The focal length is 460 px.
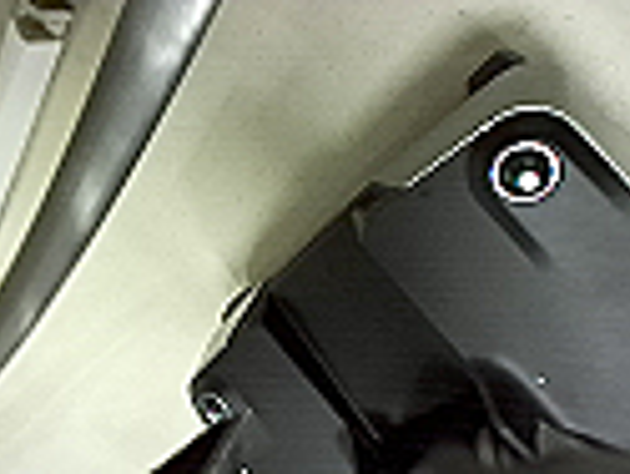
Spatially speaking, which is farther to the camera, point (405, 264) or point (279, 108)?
point (279, 108)

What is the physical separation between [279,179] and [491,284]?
0.461 m

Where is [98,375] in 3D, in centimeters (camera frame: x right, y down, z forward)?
(-61.5, 39.5, 130.3)

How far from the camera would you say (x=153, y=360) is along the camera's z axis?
3.873 ft

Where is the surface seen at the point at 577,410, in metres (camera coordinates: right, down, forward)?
(0.266, 0.177, 0.457)

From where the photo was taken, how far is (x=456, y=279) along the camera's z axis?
0.466 metres

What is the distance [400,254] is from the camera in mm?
484

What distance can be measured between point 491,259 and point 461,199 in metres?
0.068

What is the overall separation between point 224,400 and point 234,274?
0.324 m

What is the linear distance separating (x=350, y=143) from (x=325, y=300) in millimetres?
281

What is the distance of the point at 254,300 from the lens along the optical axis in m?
0.671

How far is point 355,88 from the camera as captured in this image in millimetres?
707

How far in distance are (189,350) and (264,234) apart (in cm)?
41.9

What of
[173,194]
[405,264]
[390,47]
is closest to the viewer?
[405,264]

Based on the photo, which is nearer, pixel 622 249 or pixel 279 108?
pixel 622 249

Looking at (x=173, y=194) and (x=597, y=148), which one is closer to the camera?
(x=597, y=148)

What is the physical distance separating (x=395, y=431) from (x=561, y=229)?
0.340 m

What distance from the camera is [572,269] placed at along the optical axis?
0.417 meters

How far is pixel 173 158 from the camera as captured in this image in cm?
88.2

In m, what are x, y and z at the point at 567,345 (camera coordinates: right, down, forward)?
(0.247, 0.106, 0.442)

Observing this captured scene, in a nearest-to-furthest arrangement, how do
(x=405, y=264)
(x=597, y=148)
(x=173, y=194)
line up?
(x=597, y=148), (x=405, y=264), (x=173, y=194)

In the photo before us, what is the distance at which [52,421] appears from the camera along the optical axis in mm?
1515

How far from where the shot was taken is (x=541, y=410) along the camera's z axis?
1.543 feet
